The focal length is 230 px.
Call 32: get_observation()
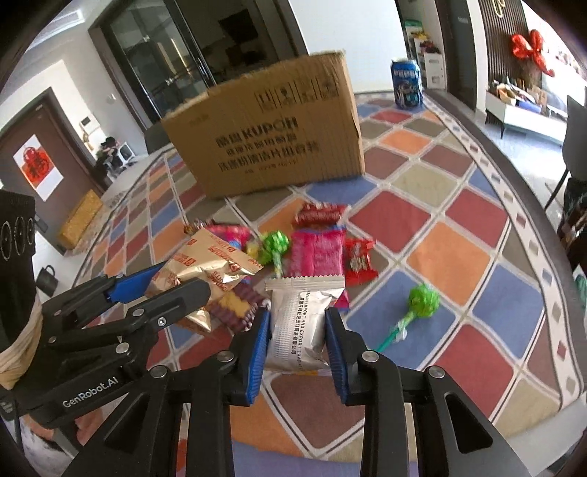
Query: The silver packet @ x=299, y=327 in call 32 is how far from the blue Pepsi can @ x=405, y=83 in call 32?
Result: Close to 0.472 metres.
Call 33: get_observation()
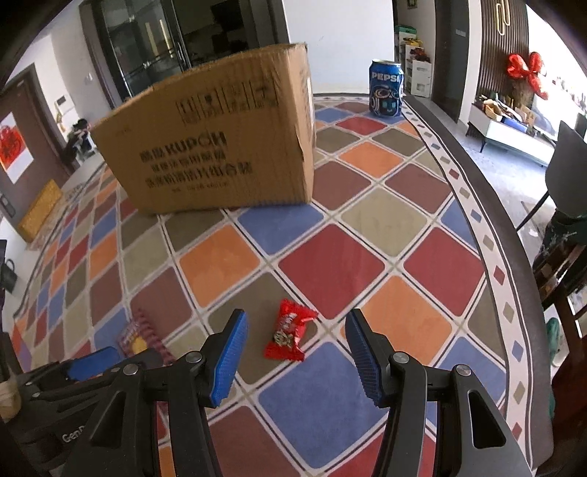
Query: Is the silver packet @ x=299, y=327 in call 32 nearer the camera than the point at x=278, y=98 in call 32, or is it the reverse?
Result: Looks like the silver packet @ x=299, y=327 in call 32.
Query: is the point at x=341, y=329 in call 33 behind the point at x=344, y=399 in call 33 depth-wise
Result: Yep.
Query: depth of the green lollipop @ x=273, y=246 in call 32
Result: Estimated at 0.210 metres.
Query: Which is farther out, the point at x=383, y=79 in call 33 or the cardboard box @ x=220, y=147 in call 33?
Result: The point at x=383, y=79 in call 33 sits farther back.
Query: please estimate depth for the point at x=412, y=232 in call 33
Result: Around 0.190 metres.
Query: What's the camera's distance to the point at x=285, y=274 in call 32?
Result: That's 0.206 metres.
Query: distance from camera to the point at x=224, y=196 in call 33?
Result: Estimated at 0.220 metres.
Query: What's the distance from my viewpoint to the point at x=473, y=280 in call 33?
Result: 0.153 metres or so.
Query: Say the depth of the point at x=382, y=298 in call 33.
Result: Estimated at 0.160 metres.
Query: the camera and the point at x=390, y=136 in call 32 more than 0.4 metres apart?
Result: Nope.
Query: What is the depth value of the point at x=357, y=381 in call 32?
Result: Roughly 0.065 metres from the viewpoint.
